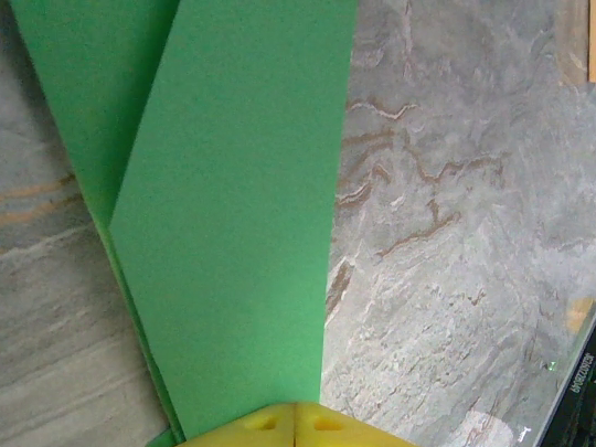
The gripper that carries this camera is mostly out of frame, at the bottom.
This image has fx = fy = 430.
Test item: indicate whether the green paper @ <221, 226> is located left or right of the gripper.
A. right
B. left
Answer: B
